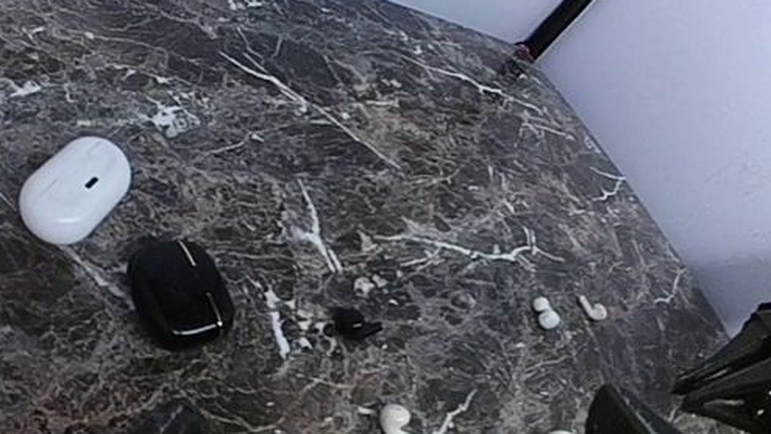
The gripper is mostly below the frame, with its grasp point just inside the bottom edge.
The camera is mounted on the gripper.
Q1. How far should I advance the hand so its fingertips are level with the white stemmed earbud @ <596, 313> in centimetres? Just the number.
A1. 28.8

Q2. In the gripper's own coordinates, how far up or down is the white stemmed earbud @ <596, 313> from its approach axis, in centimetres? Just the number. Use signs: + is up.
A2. -23.8

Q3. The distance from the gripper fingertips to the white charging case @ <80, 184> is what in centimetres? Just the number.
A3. 19.7

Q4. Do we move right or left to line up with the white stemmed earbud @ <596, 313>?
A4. right

